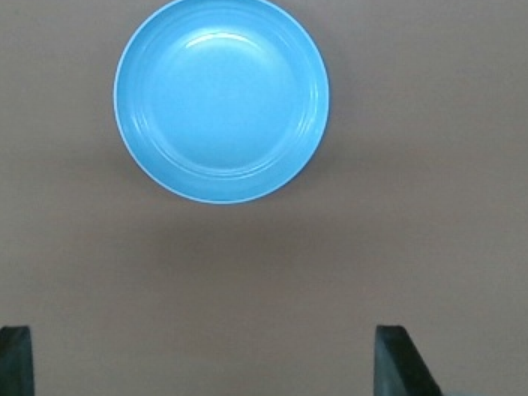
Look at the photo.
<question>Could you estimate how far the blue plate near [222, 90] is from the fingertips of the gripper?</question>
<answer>about 395 millimeters</answer>
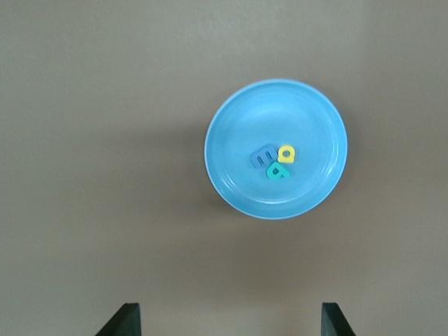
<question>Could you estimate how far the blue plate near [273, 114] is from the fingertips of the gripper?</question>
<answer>about 312 millimeters</answer>
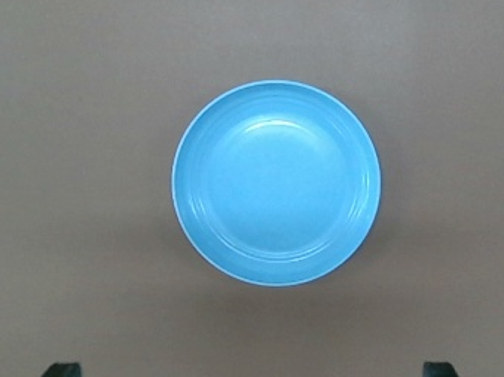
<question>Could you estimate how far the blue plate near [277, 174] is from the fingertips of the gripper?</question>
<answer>about 401 millimeters</answer>
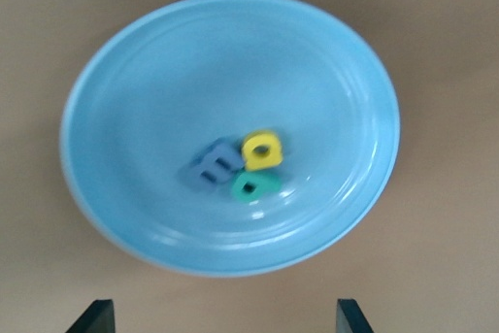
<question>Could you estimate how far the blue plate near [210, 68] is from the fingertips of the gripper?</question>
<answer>about 126 millimeters</answer>
